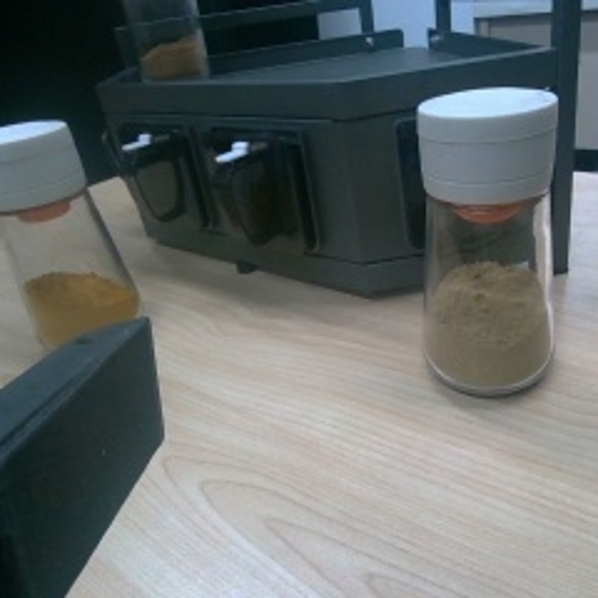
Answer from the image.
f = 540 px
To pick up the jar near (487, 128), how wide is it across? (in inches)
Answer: The jar near (487, 128): about 2.3 inches.
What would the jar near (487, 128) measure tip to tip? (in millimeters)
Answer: Around 149 millimeters long.
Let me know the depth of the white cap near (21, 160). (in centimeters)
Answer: Approximately 30.1 centimeters.
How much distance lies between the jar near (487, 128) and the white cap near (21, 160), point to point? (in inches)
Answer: Roughly 10.1 inches.
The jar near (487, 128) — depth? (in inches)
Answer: 8.7 inches, roughly.
